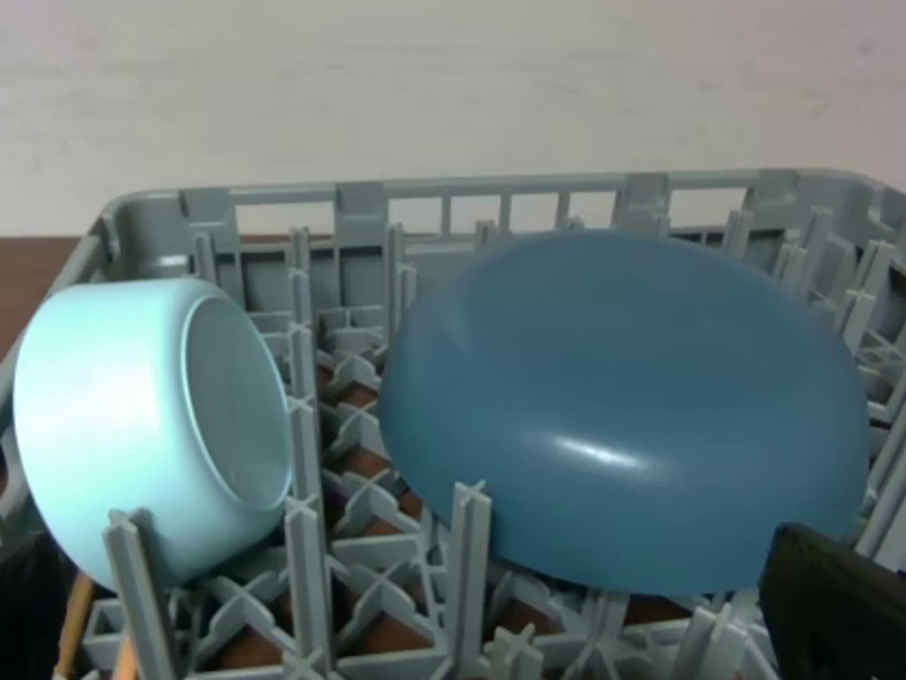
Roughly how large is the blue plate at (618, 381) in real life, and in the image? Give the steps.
Actual size: about 17.5 cm
Edge pixels: (384, 381), (868, 443)
Size in pixels = sqrt((868 - 384)^2 + (443 - 381)^2) = 488 px
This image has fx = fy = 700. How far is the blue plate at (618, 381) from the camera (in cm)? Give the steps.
Depth = focal length * actual size / size in pixels = 700 * 17.5 / 488 = 25.1 cm
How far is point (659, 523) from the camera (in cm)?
21.7
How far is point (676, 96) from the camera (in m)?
0.571
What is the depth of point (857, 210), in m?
0.448
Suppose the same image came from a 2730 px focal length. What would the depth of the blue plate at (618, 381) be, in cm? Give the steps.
Depth = focal length * actual size / size in pixels = 2730 * 17.5 / 488 = 97.9 cm
